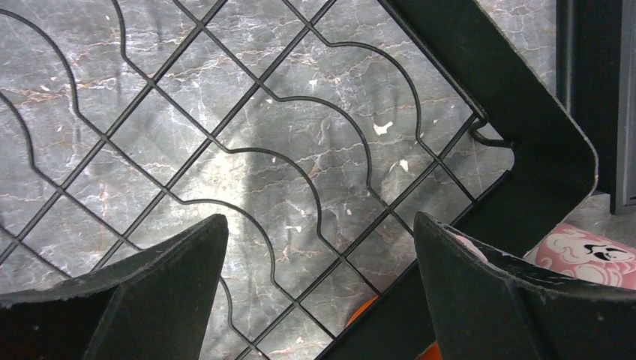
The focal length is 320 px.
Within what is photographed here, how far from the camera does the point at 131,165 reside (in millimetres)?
181

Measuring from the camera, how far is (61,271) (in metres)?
0.19

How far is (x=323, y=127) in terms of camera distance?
0.18 m

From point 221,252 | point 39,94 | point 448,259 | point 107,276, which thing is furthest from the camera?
point 39,94

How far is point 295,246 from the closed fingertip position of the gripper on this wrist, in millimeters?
52

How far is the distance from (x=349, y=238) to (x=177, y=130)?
0.12m

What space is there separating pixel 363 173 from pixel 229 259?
95mm

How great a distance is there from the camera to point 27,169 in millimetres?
179

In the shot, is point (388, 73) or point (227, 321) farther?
point (227, 321)

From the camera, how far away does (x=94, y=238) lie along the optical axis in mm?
188

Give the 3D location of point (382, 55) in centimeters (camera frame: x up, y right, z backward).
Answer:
(6.9, 3.2, -17.8)

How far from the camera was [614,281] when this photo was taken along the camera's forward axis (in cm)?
13.1

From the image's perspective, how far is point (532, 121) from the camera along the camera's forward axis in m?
0.14

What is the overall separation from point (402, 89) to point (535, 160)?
7.7 cm

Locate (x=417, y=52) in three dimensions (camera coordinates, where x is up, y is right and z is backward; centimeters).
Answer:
(7.1, 5.2, -17.8)

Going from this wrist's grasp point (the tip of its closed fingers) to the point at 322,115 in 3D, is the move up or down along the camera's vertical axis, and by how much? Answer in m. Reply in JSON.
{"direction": "up", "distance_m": 0.055}

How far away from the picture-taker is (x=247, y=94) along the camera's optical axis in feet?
0.58

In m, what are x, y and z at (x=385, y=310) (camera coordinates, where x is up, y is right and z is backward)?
(-0.074, 0.036, -0.184)

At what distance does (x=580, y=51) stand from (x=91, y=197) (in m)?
0.28

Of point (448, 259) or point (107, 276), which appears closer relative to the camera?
point (107, 276)

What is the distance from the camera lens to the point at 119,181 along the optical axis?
7.19 inches

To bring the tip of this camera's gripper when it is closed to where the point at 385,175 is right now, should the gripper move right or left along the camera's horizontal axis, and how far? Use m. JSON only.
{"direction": "right", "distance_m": 0.039}

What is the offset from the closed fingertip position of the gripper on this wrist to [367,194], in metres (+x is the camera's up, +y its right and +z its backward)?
(0.011, 0.028, -0.042)

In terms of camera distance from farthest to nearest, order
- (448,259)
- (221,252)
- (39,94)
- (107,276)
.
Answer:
1. (39,94)
2. (221,252)
3. (448,259)
4. (107,276)

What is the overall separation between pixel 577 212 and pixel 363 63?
16.2 cm

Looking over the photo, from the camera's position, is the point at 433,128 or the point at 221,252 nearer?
the point at 221,252

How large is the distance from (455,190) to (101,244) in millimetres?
212
